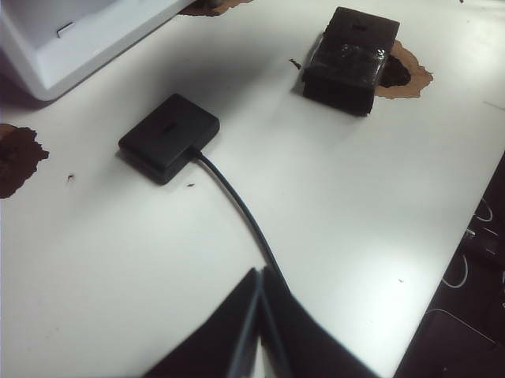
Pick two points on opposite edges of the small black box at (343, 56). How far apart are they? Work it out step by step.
Real span ≈ 6.3 cm
Opposite edges: (317, 48), (381, 69)
Span in pixels = sqrt((381 - 317)^2 + (69 - 48)^2) = 67 px
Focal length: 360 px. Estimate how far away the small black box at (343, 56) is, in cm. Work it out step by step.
Depth = focal length * real span / span in pixels = 360 * 6.3 / 67 = 33.9 cm
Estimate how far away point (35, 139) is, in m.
0.326
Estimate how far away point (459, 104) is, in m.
0.358
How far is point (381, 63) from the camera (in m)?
0.339
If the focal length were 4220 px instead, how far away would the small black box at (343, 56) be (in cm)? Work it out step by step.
Depth = focal length * real span / span in pixels = 4220 * 6.3 / 67 = 396.8 cm
